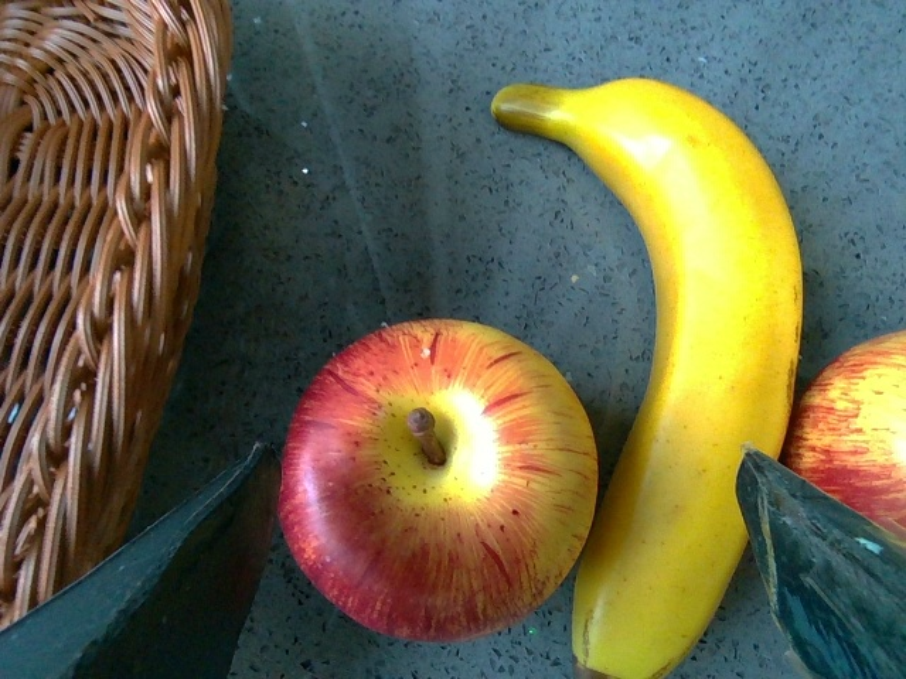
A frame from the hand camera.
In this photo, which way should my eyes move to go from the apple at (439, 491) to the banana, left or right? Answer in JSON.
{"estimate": "right"}
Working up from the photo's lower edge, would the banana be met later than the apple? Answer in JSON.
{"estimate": "yes"}
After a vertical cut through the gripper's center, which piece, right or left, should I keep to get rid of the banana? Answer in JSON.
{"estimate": "left"}
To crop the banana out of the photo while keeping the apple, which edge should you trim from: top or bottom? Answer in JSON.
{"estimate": "top"}
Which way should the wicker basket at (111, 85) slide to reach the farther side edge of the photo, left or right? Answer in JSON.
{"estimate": "right"}
